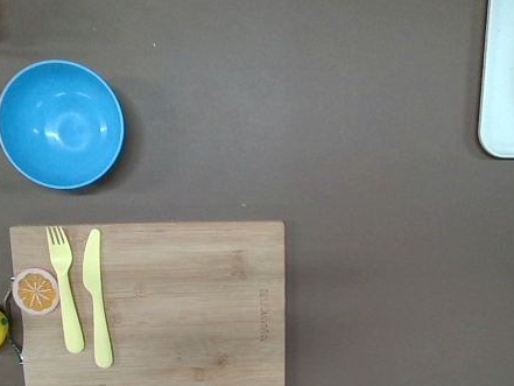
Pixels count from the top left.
**Question:** If the arm reached for the image centre instead of the orange at (34, 286), which way would it need to shift to reach the orange at (34, 286), left or right?
A. left
B. right
**Answer:** A. left

**Question:** Between saying the orange at (34, 286) is on the photo's right and saying it is on the photo's left, which is accurate, the second or the first?
A. the second
B. the first
**Answer:** A. the second

